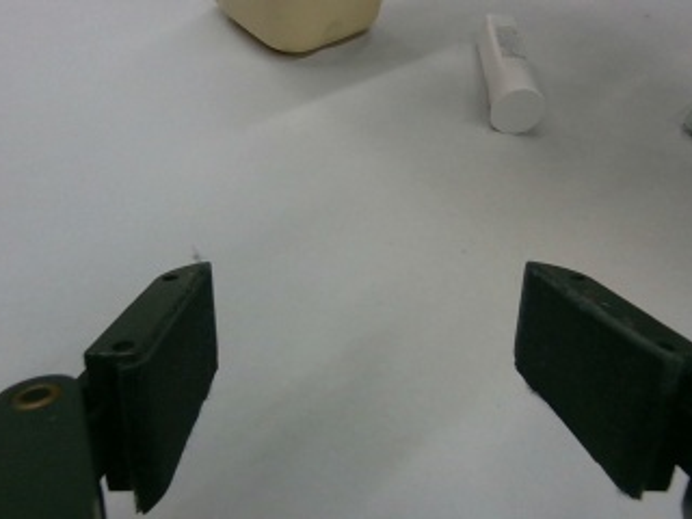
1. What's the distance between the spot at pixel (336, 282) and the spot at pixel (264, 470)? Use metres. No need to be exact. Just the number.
0.07
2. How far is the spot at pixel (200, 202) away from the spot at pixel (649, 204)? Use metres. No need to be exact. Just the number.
0.22
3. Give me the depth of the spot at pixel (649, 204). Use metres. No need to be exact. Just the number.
0.24
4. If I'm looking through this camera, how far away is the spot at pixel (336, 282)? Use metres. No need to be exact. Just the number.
0.18
